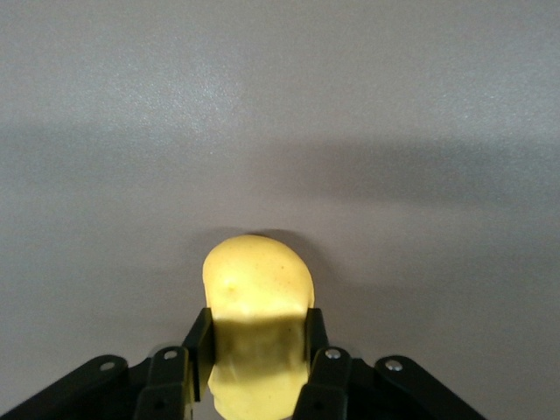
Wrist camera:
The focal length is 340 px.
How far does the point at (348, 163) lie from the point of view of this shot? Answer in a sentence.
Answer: Relative to the camera, the point at (348, 163) sits at a depth of 163 millimetres.
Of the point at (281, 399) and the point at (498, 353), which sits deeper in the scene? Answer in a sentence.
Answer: Ranking the point at (281, 399) and the point at (498, 353) by depth, the farther comes out as the point at (498, 353).
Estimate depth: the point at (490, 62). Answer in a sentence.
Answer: The distance from the camera to the point at (490, 62) comes out to 149 millimetres.
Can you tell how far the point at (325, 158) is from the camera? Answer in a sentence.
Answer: The distance between the lens and the point at (325, 158) is 164 millimetres.
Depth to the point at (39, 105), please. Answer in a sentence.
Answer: The point at (39, 105) sits 169 millimetres from the camera.
